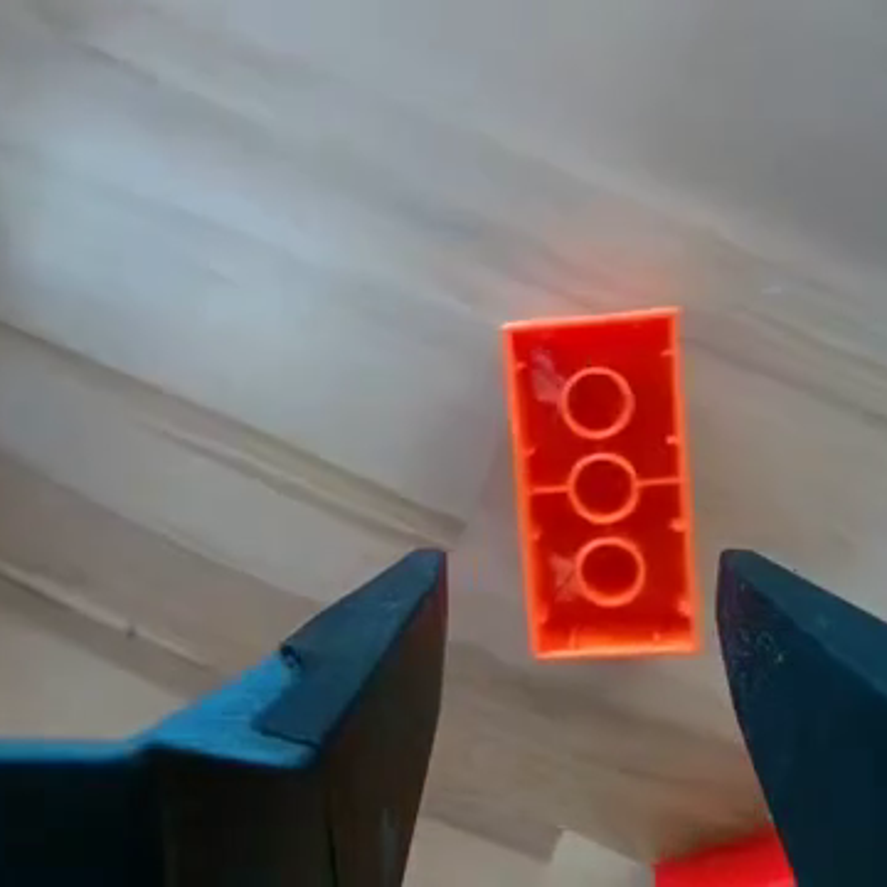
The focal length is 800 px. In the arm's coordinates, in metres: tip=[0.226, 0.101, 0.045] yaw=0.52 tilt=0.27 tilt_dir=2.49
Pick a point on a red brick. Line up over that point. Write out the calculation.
Red brick: at (599, 479)
Spot straight below the gripper: (601, 527)
Gap right in the image ≈ 0.000 m
Gap up in the image ≈ 0.009 m
Image right, in the arm's axes = (cos(yaw), sin(yaw)) = (cos(0.52), sin(0.52)) = (0.868, 0.497)
Image up, in the arm's axes = (-sin(yaw), cos(yaw)) = (-0.497, 0.868)
Move = gap right × image right + gap up × image up = 0.000 × (0.868, 0.497) + 0.009 × (-0.497, 0.868) = (-0.004, 0.008) m
Goal = tip + move = (0.226, 0.101) + (-0.004, 0.008) = (0.222, 0.109) m
Length of the move = √((-0.004)² + 0.008²) = 0.009 m
Lined up already (within 0.02 m)? 0.009 < 0.02, so yes
